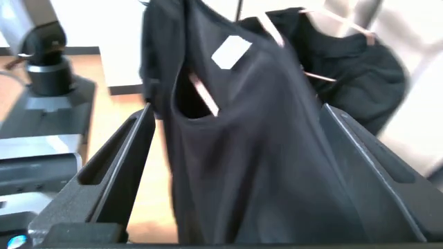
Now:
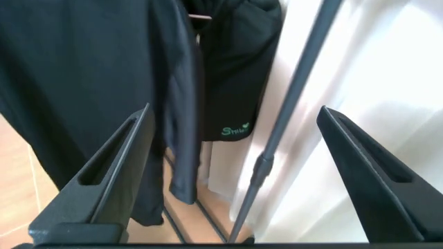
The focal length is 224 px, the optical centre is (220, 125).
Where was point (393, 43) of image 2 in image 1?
out of view
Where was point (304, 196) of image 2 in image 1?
out of view
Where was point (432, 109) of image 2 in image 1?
out of view
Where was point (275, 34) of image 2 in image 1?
[392, 106]
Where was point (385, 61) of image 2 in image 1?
out of view
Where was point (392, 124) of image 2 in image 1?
out of view
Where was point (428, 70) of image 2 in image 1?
out of view
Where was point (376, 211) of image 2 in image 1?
on the gripper
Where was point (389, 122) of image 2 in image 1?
out of view
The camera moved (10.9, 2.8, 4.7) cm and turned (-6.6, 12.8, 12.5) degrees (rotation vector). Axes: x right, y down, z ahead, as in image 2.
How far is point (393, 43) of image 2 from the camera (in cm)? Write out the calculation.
Match in image 1: out of view, so can't triangulate
Depth by eye ≈ 31.4 cm
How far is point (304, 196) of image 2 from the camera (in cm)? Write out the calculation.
Match in image 1: out of view, so can't triangulate
Depth by eye ≈ 63.6 cm
